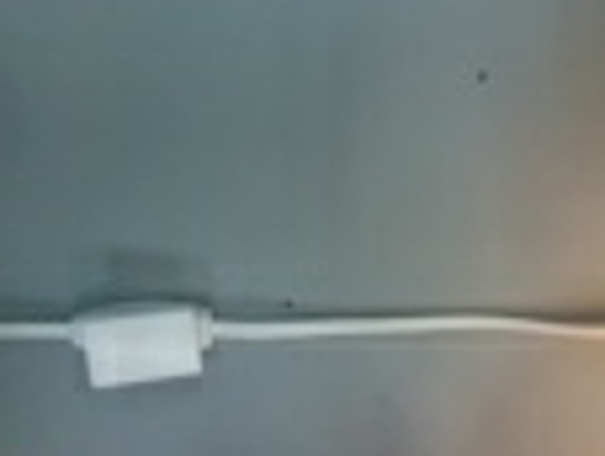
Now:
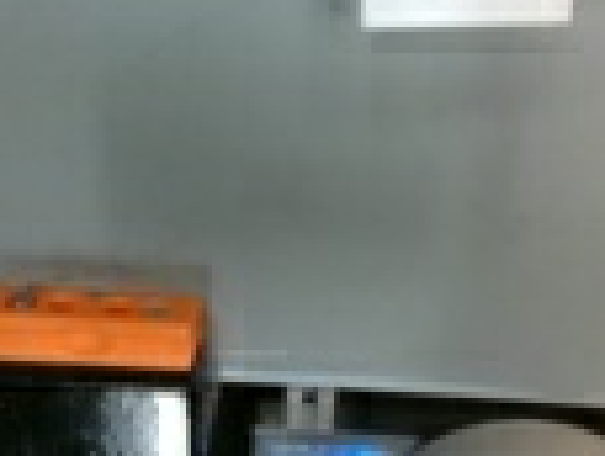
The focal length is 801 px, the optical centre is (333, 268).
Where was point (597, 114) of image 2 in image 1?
[246, 395]
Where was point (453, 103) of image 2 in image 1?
[169, 394]
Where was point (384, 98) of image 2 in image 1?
[131, 394]
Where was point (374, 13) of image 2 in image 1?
[98, 379]
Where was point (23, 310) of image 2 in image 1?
out of view
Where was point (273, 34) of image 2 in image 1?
[66, 369]
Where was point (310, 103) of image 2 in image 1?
[91, 399]
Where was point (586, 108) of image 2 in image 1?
[240, 393]
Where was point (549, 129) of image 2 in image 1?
[223, 404]
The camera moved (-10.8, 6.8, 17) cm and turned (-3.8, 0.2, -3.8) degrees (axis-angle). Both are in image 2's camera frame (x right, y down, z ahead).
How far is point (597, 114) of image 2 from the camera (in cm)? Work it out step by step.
Match in image 1: (246, 395)
Lens distortion: small
With the camera's turn undone = (246, 395) rotated by (3.8, -0.2, 3.8) degrees = (237, 335)
Parallax in x = 237 − 597 = -360 px
Pixels from centre = 237 − 333 = -96 px
Depth = (focal length × move right − pixels from centre × move ahead) / parallax = (801 × (-10.8) − (-96) × 17) / (-360) = (-8650.8 − (-1632)) / (-360) = -7018.8 / (-360) = 19.5 cm
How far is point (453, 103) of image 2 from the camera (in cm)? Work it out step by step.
Match in image 1: (169, 394)
Lens distortion: small
With the camera's turn undone = (169, 394) rotated by (3.8, -0.2, 3.8) degrees = (161, 329)
Parallax in x = 161 − 453 = -292 px
Pixels from centre = 161 − 333 = -172 px
Depth = (focal length × move right − pixels from centre × move ahead) / parallax = (801 × (-10.8) − (-172) × 17) / (-292) = (-8650.8 − (-2924)) / (-292) = -5726.8 / (-292) = 19.6 cm
